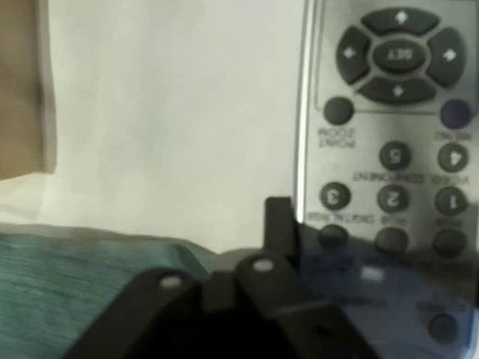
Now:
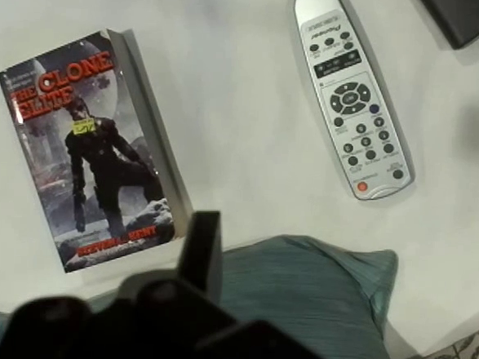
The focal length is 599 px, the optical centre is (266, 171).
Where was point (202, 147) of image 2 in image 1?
[99, 31]
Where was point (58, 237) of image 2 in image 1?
out of view
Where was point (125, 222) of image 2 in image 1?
out of view
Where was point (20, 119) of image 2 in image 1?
out of view
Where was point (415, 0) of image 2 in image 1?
out of view
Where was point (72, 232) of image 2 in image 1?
out of view
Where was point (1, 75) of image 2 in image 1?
out of view
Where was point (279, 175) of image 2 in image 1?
[211, 135]
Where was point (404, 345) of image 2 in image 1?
out of view
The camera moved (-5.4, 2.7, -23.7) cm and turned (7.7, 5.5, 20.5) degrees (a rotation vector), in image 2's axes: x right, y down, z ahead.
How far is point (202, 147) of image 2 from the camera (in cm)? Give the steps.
Match in image 1: (99, 31)
Lens distortion: small
With the camera's turn undone = (99, 31) rotated by (-7.7, -5.5, -20.5) degrees = (14, 187)
Shift in x = 14 - 202 = -188 px
Pixels from centre = 14 - 266 = -252 px
Depth = (focal length × move right - pixels from centre × move ahead) / shift = (599 × (-5.4) - (-252) × (-23.7)) / (-188) = (-3234.6 - 5972.4) / (-188) = -9207 / (-188) = 49.0 cm
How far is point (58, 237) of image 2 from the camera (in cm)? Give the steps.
Match in image 1: out of view, so can't triangulate
Estimated depth ≈ 49.1 cm
